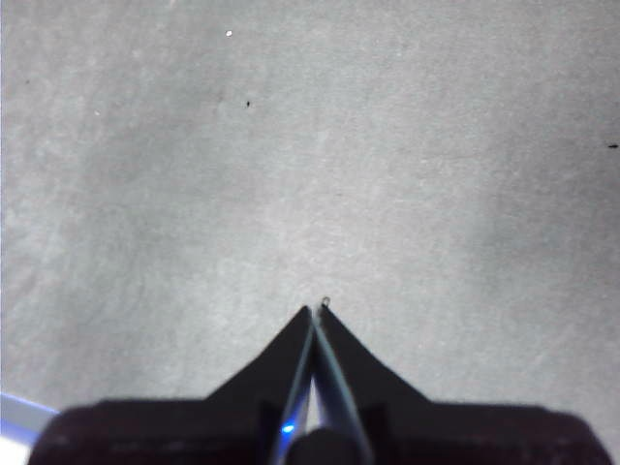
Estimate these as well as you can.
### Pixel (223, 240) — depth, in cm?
Roughly 31.7 centimetres from the viewpoint.

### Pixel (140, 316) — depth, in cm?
Roughly 32.1 centimetres from the viewpoint.

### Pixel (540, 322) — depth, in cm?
Roughly 26.0 centimetres from the viewpoint.

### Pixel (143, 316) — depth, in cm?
Roughly 32.0 centimetres from the viewpoint.

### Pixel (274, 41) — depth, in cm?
Roughly 33.7 centimetres from the viewpoint.

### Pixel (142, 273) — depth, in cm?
Roughly 32.7 centimetres from the viewpoint.

